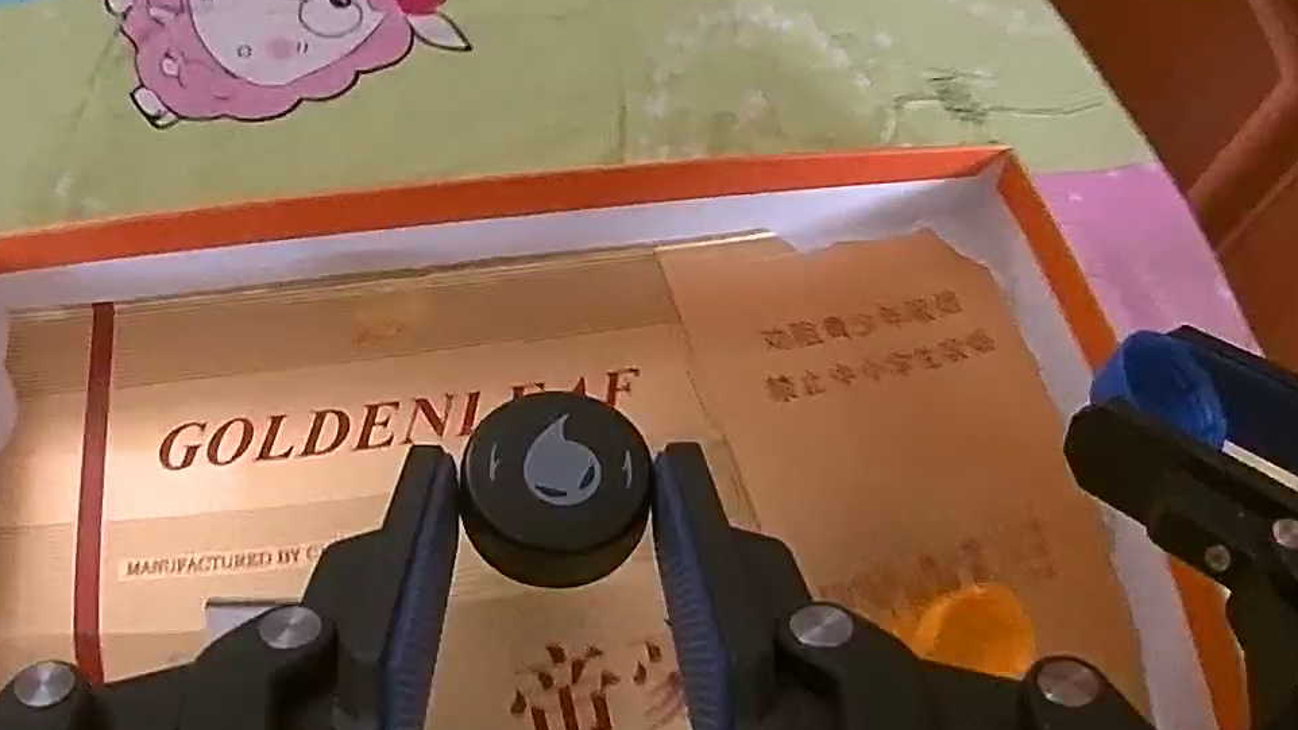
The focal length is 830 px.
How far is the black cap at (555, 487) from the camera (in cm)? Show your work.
Physical span: about 3.0 cm
Endpoints: (555, 391), (555, 587)
Span in pixels = 587 - 391 = 196 px
Depth = focal length * physical span / span in pixels = 830 * 3.0 / 196 = 12.7 cm
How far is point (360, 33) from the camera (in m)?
0.264
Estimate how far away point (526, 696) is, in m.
0.150
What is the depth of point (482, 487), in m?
0.116
